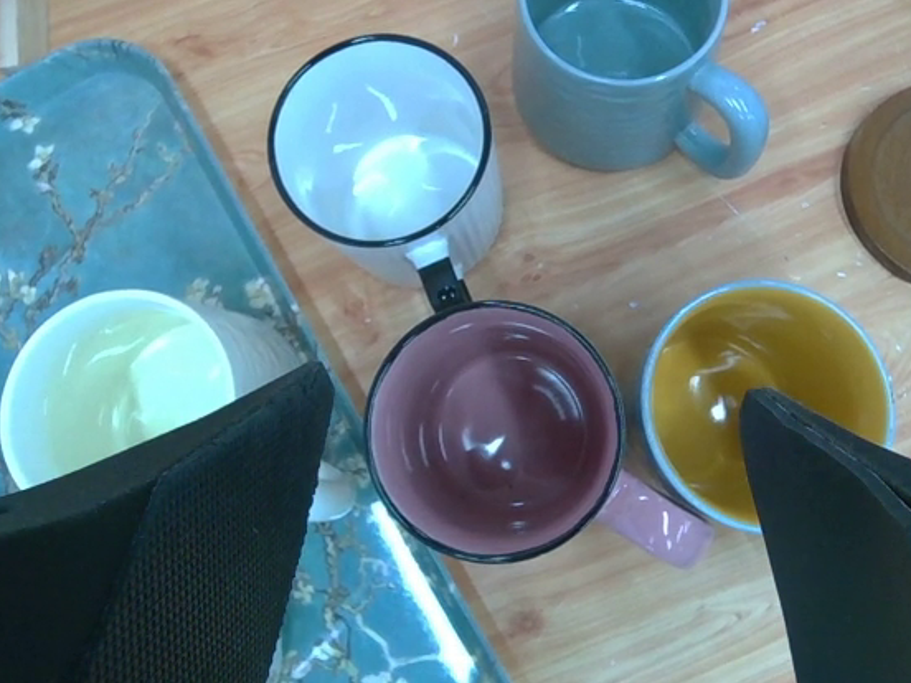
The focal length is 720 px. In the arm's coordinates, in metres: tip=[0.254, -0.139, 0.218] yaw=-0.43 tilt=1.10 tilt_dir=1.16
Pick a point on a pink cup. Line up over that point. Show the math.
Pink cup: at (495, 429)
Spot straight below the gripper: (550, 433)
Error right in the picture ≈ -0.027 m
Error up in the picture ≈ 0.001 m
Picture right, in the arm's axes = (cos(yaw), sin(yaw)) = (cos(-0.43), sin(-0.43)) = (0.909, -0.417)
Picture up, in the arm's axes = (-sin(yaw), cos(yaw)) = (0.417, 0.909)
Move = error right * picture right + error up * picture up = -0.027 * (0.909, -0.417) + 0.001 * (0.417, 0.909) = (-0.024, 0.012) m
Goal = tip + move = (0.254, -0.139) + (-0.024, 0.012) = (0.230, -0.127) m
Length of the move = sqrt((-0.024)^2 + 0.012^2) = 0.027 m
Already lined up (within 0.02 m)? 0.027 >= 0.02, so no
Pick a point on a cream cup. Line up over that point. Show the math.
Cream cup: at (121, 388)
Spot straight below the gripper: (550, 433)
Error right in the picture ≈ -0.203 m
Error up in the picture ≈ 0.016 m
Picture right, in the arm's axes = (cos(yaw), sin(yaw)) = (cos(-0.43), sin(-0.43)) = (0.909, -0.417)
Picture up, in the arm's axes = (-sin(yaw), cos(yaw)) = (0.417, 0.909)
Move = error right * picture right + error up * picture up = -0.203 * (0.909, -0.417) + 0.016 * (0.417, 0.909) = (-0.178, 0.099) m
Goal = tip + move = (0.254, -0.139) + (-0.178, 0.099) = (0.076, -0.040) m
Length of the move = sqrt((-0.178)^2 + 0.099^2) = 0.204 m
Already lined up (within 0.02 m)? 0.204 >= 0.02, so no
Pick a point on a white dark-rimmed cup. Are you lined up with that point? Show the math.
White dark-rimmed cup: at (383, 149)
Spot straight below the gripper: (550, 433)
Error right in the picture ≈ -0.080 m
Error up in the picture ≈ 0.129 m
Picture right, in the arm's axes = (cos(yaw), sin(yaw)) = (cos(-0.43), sin(-0.43)) = (0.909, -0.417)
Picture up, in the arm's axes = (-sin(yaw), cos(yaw)) = (0.417, 0.909)
Move = error right * picture right + error up * picture up = -0.080 * (0.909, -0.417) + 0.129 * (0.417, 0.909) = (-0.019, 0.151) m
Goal = tip + move = (0.254, -0.139) + (-0.019, 0.151) = (0.235, 0.012) m
Length of the move = sqrt((-0.019)^2 + 0.151^2) = 0.152 m
Lined up (within 0.02 m)? 0.152 >= 0.02, so no
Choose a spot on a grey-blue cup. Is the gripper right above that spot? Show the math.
Grey-blue cup: at (623, 33)
Spot straight below the gripper: (550, 433)
Error right in the picture ≈ 0.036 m
Error up in the picture ≈ 0.210 m
Picture right, in the arm's axes = (cos(yaw), sin(yaw)) = (cos(-0.43), sin(-0.43)) = (0.909, -0.417)
Picture up, in the arm's axes = (-sin(yaw), cos(yaw)) = (0.417, 0.909)
Move = error right * picture right + error up * picture up = 0.036 * (0.909, -0.417) + 0.210 * (0.417, 0.909) = (0.120, 0.176) m
Goal = tip + move = (0.254, -0.139) + (0.120, 0.176) = (0.374, 0.037) m
Length of the move = sqrt(0.120^2 + 0.176^2) = 0.213 m
Lined up (within 0.02 m)? 0.213 >= 0.02, so no
